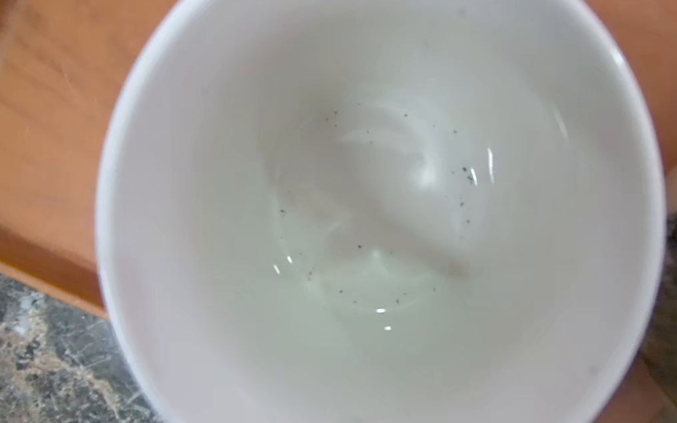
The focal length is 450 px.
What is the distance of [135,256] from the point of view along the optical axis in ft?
0.244

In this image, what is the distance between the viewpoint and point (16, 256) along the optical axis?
15.9cm

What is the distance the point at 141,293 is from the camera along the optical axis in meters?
0.075

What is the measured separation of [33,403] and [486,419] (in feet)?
0.535

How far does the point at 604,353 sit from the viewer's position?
6.8 centimetres

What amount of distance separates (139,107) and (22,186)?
120 mm

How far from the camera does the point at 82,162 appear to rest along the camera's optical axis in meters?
0.161

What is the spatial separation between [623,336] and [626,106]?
33 millimetres

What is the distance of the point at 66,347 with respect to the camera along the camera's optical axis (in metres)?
0.169

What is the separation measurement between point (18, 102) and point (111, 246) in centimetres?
12.3

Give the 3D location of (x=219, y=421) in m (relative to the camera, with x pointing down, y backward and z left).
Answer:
(0.031, -0.076, 0.018)

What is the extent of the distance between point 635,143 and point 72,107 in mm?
167

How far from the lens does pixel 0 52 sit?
0.161 metres

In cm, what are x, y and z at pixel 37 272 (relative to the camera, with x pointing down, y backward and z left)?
(1.8, -15.7, 9.6)

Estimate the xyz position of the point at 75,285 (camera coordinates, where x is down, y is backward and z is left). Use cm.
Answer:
(2.2, -15.9, 8.5)

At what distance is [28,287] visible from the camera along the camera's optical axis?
153 mm

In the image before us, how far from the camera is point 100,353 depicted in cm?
16.8
